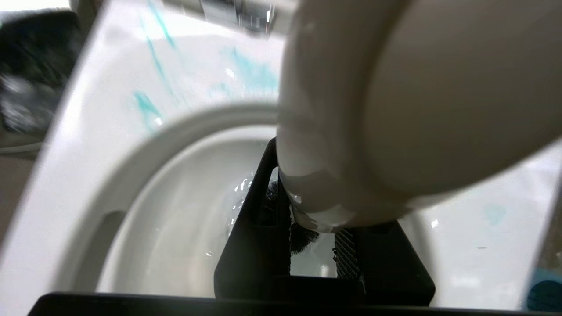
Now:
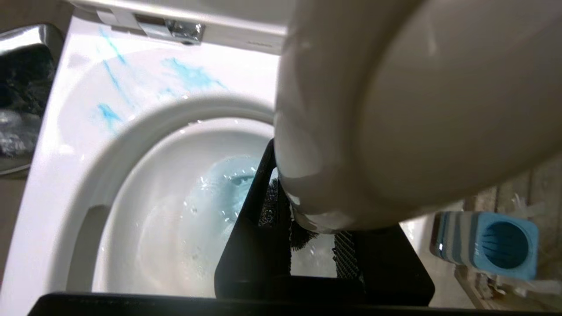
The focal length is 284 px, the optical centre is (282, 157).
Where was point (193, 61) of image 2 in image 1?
[258, 55]
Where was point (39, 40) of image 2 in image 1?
[69, 6]
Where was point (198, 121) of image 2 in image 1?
[248, 126]
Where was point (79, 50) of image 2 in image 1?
[120, 23]
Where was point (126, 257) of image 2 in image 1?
[135, 271]
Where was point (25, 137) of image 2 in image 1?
[36, 111]
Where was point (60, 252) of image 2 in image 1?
[63, 266]
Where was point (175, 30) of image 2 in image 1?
[243, 14]
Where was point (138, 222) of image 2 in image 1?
[154, 231]
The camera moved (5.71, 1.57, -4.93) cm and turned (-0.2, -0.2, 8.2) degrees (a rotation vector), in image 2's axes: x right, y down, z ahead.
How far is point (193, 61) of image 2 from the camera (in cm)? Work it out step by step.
Match in image 1: (258, 55)
Lens distortion: small
Without the rotation = (258, 55) rotated by (0.2, 0.2, -8.2) degrees = (245, 58)
Disparity in x = 245 - 193 = 52 px
Pixels from centre = 245 - 282 = -37 px
Depth = (focal length × move right - pixels from centre × move ahead) / disparity = (284 × 5.71 - (-37) × (-4.93)) / 52 = (1621.64 - 182.41) / 52 = 1439.23 / 52 = 27.7 cm
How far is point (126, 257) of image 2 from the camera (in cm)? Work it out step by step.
Match in image 1: (135, 271)
Lens distortion: small
Without the rotation = (135, 271) rotated by (0.2, 0.2, -8.2) degrees = (154, 289)
Disparity in y = 289 - 257 = 32 px
Pixels from centre = 289 - 157 = 132 px
Depth = (focal length × move down - pixels from centre × move ahead) / disparity = (284 × 1.57 - 132 × (-4.93)) / 32 = (445.88 - (-650.76)) / 32 = 1096.64 / 32 = 34.3 cm
